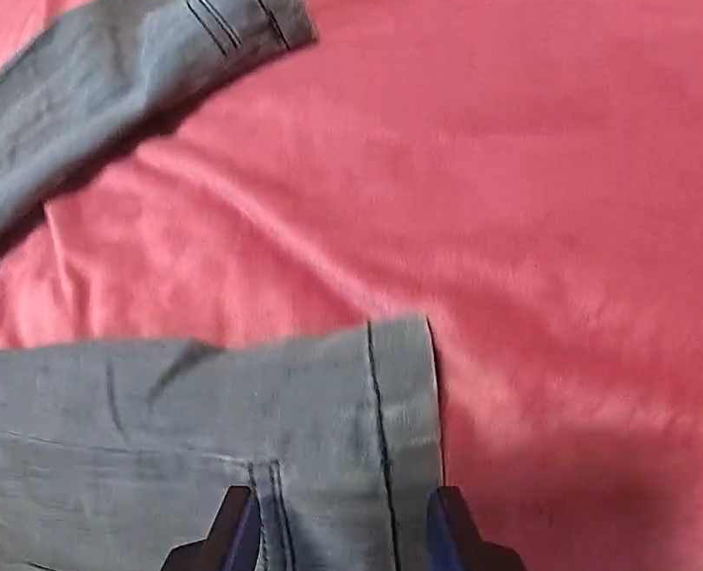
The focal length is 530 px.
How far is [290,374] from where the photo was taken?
0.146 m

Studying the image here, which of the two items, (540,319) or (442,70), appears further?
(442,70)

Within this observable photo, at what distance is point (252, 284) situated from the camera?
181 mm

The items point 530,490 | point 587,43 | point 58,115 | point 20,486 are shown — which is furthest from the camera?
point 58,115

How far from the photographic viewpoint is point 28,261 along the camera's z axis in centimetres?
22.5

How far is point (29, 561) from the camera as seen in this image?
0.139 meters

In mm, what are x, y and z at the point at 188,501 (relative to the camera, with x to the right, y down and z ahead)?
(-46, 60, 135)

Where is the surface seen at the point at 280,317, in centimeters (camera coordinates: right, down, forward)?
(-2.3, 1.0, 17.1)

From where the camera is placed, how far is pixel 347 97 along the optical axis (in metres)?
0.205

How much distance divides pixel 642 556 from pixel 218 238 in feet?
0.568

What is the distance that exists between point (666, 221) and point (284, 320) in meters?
0.128

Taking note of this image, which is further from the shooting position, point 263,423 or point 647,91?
point 647,91

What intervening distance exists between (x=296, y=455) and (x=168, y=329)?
0.253ft

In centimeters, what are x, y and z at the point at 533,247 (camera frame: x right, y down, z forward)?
(5.5, -1.3, 15.4)

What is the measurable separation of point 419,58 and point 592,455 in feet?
0.539

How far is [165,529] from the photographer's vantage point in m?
0.133

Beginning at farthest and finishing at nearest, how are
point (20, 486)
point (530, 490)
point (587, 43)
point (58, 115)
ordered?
point (58, 115)
point (587, 43)
point (20, 486)
point (530, 490)

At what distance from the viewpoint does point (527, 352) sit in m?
0.139

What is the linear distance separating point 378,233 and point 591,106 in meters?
0.094

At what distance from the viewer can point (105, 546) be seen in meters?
0.135

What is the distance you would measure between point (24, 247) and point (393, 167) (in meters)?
0.185

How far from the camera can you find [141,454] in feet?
0.474

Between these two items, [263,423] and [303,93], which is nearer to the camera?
[263,423]
